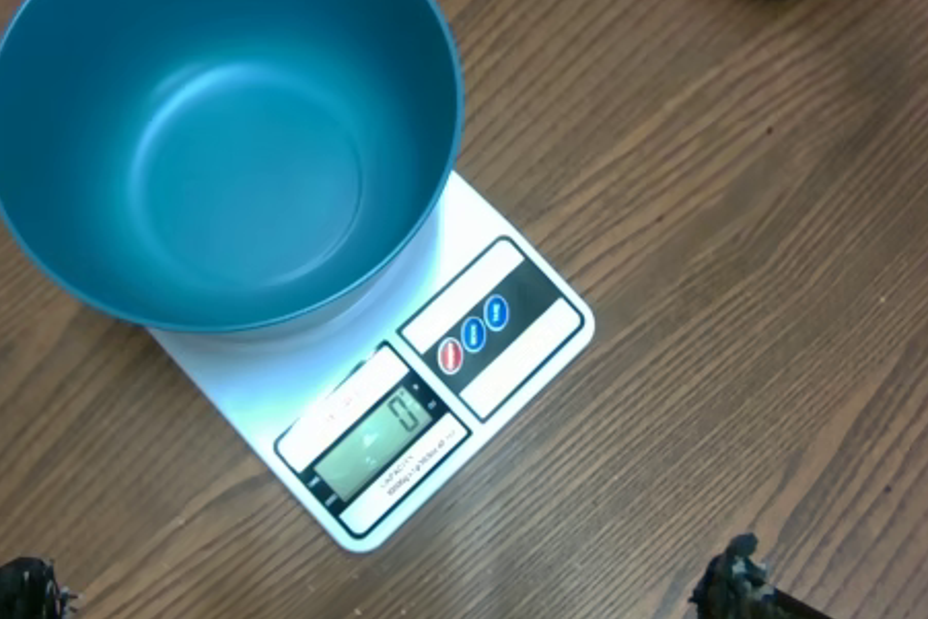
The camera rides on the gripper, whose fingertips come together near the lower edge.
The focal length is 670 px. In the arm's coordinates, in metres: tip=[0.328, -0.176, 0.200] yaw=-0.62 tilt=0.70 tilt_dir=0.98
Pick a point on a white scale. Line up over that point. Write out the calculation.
White scale: at (367, 397)
Where the gripper would land: (391, 552)
Error right in the picture ~ -0.011 m
Error up in the picture ~ 0.065 m
Picture right, in the arm's axes = (cos(yaw), sin(yaw)) = (cos(-0.62), sin(-0.62)) = (0.814, -0.581)
Picture up, in the arm's axes = (-sin(yaw), cos(yaw)) = (0.581, 0.814)
Move = error right * picture right + error up * picture up = -0.011 * (0.814, -0.581) + 0.065 * (0.581, 0.814) = (0.029, 0.059) m
Goal = tip + move = (0.328, -0.176) + (0.029, 0.059) = (0.357, -0.117) m
Length of the move = sqrt(0.029**2 + 0.059**2) = 0.066 m
Lined up before the move (within 0.02 m)? 0.066 >= 0.02, so no
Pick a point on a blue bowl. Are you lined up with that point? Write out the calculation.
Blue bowl: at (221, 124)
Where the gripper would land: (391, 552)
Error right in the picture ~ -0.077 m
Error up in the picture ~ 0.183 m
Picture right, in the arm's axes = (cos(yaw), sin(yaw)) = (cos(-0.62), sin(-0.62)) = (0.814, -0.581)
Picture up, in the arm's axes = (-sin(yaw), cos(yaw)) = (0.581, 0.814)
Move = error right * picture right + error up * picture up = -0.077 * (0.814, -0.581) + 0.183 * (0.581, 0.814) = (0.044, 0.194) m
Goal = tip + move = (0.328, -0.176) + (0.044, 0.194) = (0.372, 0.018) m
Length of the move = sqrt(0.044**2 + 0.194**2) = 0.199 m
Lined up (within 0.02 m)? 0.199 >= 0.02, so no
